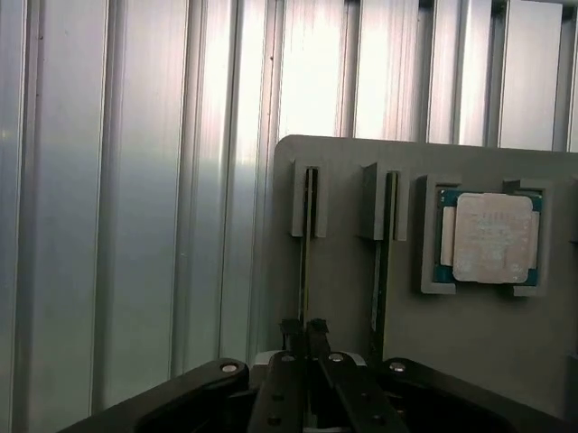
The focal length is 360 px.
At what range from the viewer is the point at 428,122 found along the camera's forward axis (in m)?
0.19

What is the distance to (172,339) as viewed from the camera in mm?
183

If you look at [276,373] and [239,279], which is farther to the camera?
[239,279]

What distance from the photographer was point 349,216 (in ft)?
0.59

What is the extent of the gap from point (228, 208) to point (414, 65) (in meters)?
0.12

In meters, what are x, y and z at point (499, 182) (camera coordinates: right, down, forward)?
(0.110, -0.020, 0.183)

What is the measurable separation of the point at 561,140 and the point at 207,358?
0.736ft

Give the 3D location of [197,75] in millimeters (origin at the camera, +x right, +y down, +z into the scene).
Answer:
(-47, -76, 183)

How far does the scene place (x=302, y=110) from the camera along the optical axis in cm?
18.5

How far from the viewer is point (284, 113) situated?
0.607ft

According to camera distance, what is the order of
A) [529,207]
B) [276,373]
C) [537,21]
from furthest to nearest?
[537,21]
[529,207]
[276,373]

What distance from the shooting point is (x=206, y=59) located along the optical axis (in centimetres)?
18.3

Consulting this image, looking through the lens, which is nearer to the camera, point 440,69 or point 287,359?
point 287,359

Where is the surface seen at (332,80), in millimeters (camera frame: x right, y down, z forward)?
(24, -74, 186)

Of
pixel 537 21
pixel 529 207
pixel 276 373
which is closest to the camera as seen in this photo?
pixel 276 373

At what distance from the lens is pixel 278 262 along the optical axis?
180 millimetres

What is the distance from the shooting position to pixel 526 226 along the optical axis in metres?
0.17

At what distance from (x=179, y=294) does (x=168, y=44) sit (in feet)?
0.42

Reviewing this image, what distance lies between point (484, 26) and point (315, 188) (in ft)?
0.44

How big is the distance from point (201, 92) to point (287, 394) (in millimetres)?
153

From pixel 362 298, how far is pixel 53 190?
6.54 inches

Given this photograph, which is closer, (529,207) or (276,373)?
(276,373)

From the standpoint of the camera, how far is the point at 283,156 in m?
0.18
